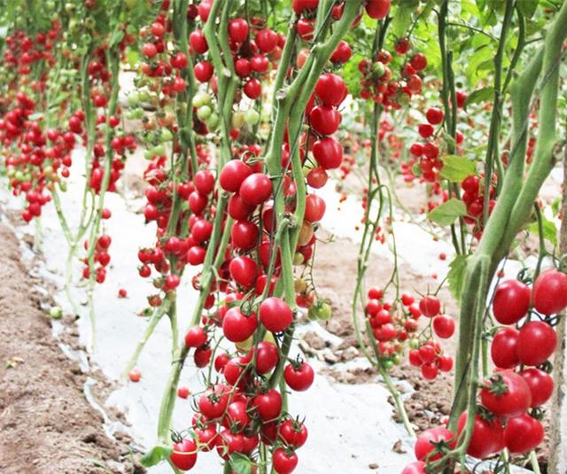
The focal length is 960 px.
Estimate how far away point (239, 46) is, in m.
0.929
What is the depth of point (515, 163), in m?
0.645
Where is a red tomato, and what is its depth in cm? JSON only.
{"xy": [506, 394], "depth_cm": 60.7}
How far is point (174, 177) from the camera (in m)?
1.136
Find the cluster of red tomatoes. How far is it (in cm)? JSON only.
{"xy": [407, 330], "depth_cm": 124.0}
